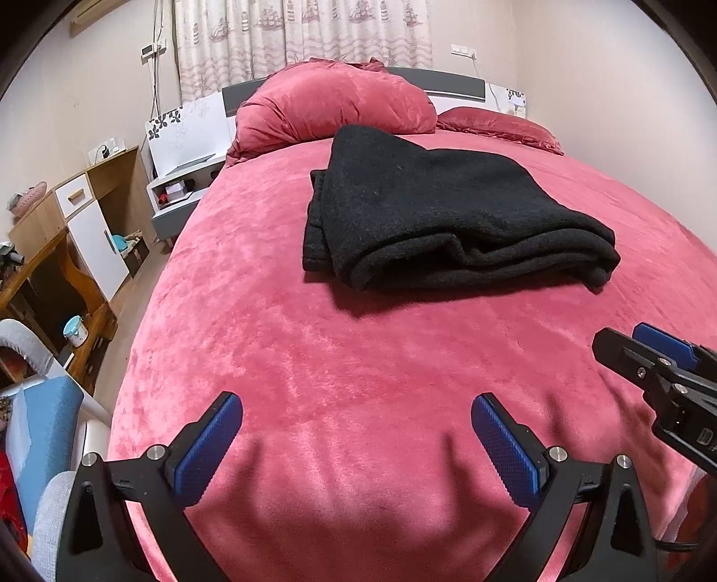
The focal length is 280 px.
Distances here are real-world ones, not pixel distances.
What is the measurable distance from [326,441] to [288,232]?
262 millimetres

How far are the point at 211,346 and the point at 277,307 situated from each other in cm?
6.8

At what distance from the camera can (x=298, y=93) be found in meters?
0.770

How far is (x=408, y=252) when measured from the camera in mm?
182

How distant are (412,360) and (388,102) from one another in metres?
1.101

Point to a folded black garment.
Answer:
[439,220]

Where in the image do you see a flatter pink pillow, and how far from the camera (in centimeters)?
(498, 130), 105.1 centimeters

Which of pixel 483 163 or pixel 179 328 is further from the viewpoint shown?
pixel 483 163

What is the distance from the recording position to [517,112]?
1.706 m

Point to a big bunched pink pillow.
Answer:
(331, 107)

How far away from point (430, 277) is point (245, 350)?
0.157 meters

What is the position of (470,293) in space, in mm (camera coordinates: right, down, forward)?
(102, -17, 234)

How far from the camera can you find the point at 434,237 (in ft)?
0.602

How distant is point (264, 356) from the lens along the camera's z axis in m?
0.202

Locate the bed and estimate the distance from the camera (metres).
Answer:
(358, 381), 0.182 metres

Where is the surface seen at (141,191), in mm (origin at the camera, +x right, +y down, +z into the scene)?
(-1464, -817, 1332)

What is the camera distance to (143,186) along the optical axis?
4.314ft

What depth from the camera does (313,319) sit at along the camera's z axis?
0.735 feet

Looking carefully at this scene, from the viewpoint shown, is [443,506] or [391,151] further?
[391,151]

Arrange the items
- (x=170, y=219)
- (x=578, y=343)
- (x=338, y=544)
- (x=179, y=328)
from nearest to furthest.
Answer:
(x=338, y=544) → (x=578, y=343) → (x=179, y=328) → (x=170, y=219)

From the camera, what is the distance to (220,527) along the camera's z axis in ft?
0.363
